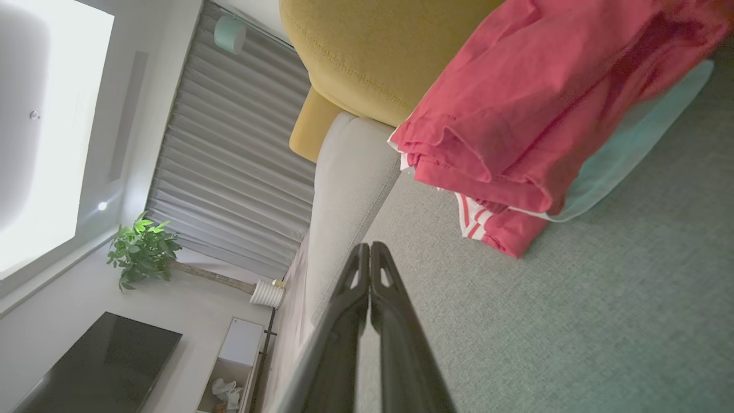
Question: Estimate the true distance between the spot at pixel 77,261 and the spot at pixel 213,350.
[A] 386 centimeters
[B] 176 centimeters
[C] 847 centimeters
Answer: B

Question: How far is the garment at pixel 534,114 to the spot at pixel 670,281?
[A] 9 centimeters
[B] 17 centimeters
Answer: A

Question: How far from the camera would you say the garment at pixel 534,114 is?
[A] 12 centimeters
[B] 20 centimeters
Answer: A

